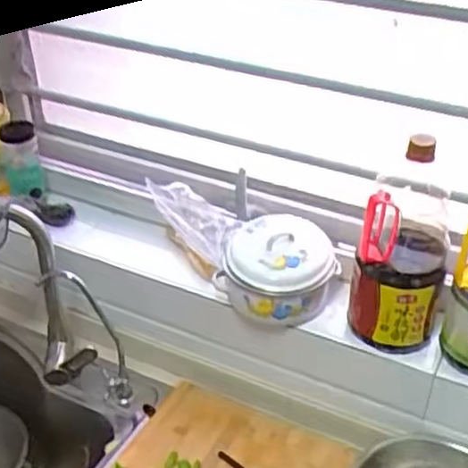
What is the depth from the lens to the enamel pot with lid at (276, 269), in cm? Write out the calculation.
Opposite edges: (215, 273), (340, 272)
Actual size across the view ≈ 18.2 cm
Apparent size = sqrt((340 - 215)^2 + (273 - 272)^2) = 125 px
Focal length ≈ 700 px
Depth = focal length * actual size / apparent size = 700 * 18.2 / 125 = 101.9 cm
